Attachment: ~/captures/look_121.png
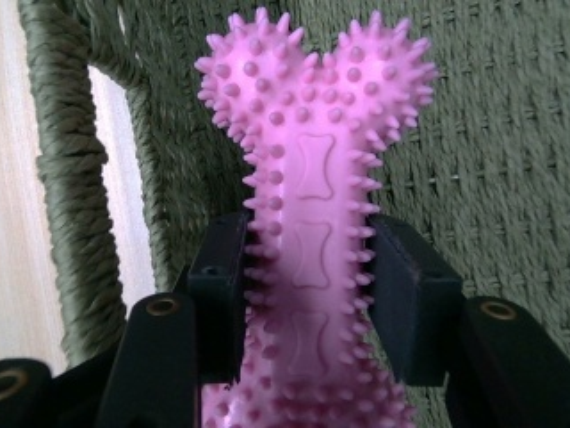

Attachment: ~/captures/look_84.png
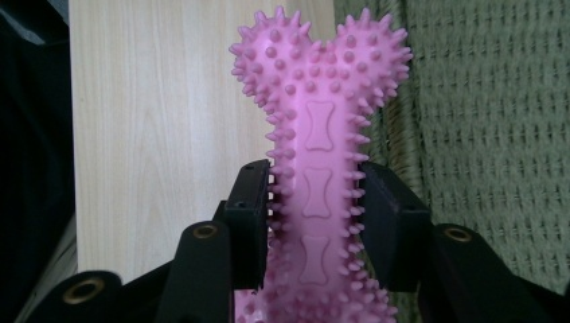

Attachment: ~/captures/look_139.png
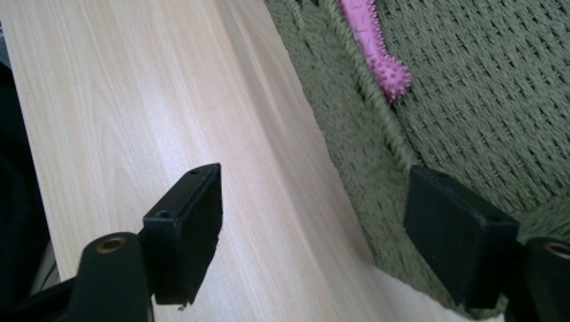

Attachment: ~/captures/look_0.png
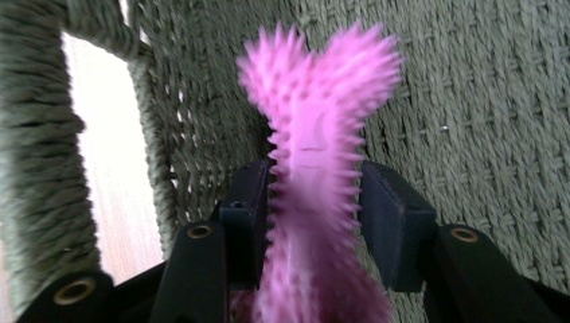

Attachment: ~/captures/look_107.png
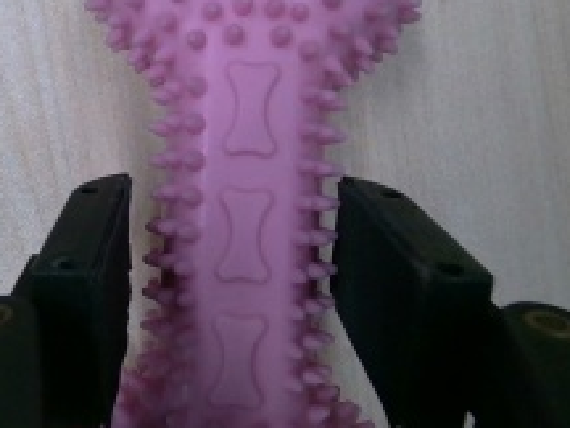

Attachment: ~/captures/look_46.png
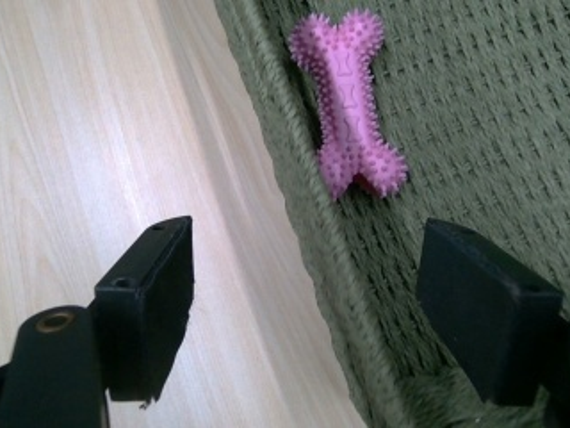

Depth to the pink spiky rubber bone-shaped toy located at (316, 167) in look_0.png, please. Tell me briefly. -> Somewhere near 77 mm.
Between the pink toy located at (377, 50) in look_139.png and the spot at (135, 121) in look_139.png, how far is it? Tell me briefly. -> It's about 204 mm.
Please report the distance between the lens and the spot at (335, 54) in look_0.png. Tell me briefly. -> Around 78 mm.
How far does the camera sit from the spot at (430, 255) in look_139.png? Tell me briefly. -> Roughly 84 mm.
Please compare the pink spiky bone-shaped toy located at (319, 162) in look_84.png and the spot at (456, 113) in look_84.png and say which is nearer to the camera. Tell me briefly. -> The pink spiky bone-shaped toy located at (319, 162) in look_84.png is closer to the camera.
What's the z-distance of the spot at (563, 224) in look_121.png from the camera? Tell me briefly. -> Roughly 178 mm from the viewpoint.
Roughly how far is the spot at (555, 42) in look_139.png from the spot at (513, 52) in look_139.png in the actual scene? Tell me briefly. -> Roughly 34 mm.
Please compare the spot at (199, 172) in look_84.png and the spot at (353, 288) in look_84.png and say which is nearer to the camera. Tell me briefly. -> That would be the spot at (353, 288) in look_84.png.
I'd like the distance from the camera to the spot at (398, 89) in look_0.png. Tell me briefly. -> It's about 151 mm away.
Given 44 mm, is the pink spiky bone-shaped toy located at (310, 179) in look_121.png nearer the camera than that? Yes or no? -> No.
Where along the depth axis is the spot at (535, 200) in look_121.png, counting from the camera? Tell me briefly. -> That's 179 mm.
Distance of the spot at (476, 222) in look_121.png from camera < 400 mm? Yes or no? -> Yes.
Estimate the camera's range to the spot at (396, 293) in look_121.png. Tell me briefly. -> Around 73 mm.
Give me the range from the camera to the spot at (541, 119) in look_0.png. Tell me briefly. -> I'd say 140 mm.
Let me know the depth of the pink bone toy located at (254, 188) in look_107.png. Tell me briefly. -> Looks like 79 mm.
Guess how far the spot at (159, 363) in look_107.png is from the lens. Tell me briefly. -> The camera is 81 mm from the spot at (159, 363) in look_107.png.
